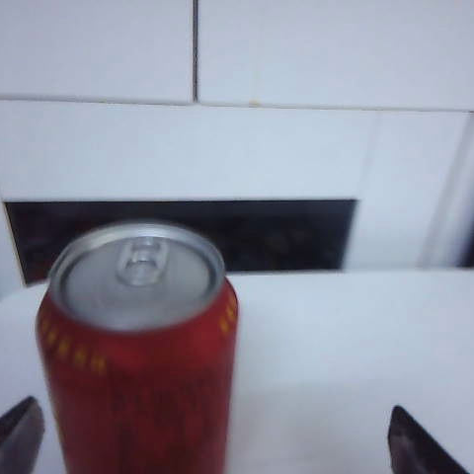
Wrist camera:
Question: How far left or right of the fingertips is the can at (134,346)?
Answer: 2.3 cm left.

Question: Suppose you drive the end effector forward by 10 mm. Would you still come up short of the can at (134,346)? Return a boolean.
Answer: True

